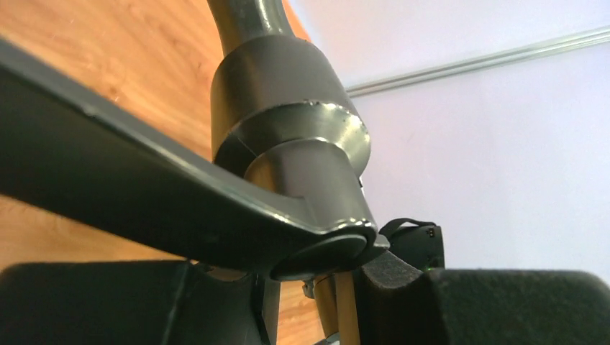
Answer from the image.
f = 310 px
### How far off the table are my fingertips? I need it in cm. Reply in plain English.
The drop is 18.7 centimeters.

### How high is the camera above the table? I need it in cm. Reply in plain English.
It's 24.5 centimeters up.

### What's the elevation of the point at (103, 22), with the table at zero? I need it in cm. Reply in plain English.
Its height is 0.0 centimeters.

